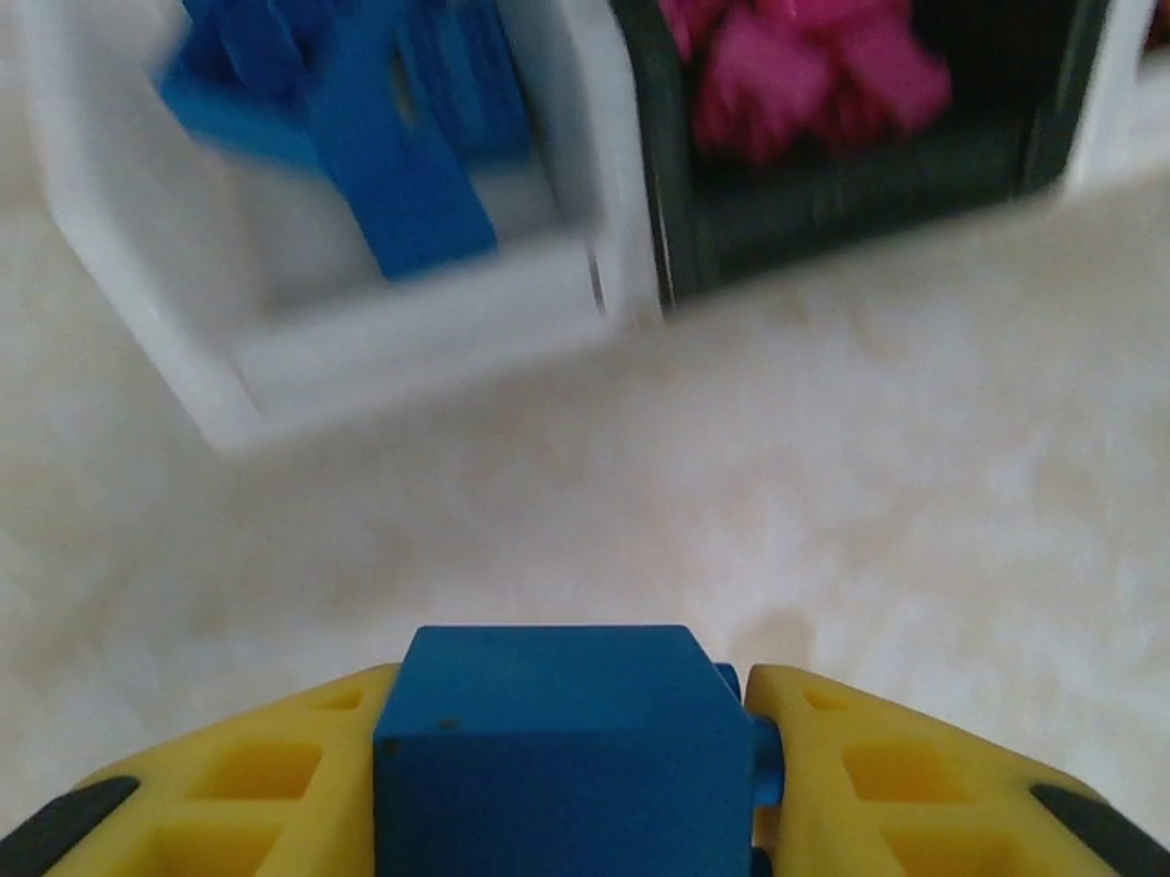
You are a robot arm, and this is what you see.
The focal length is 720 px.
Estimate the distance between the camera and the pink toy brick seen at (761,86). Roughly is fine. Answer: It's roughly 20cm from the lens.
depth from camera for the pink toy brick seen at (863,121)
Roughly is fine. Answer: The depth is 21cm.
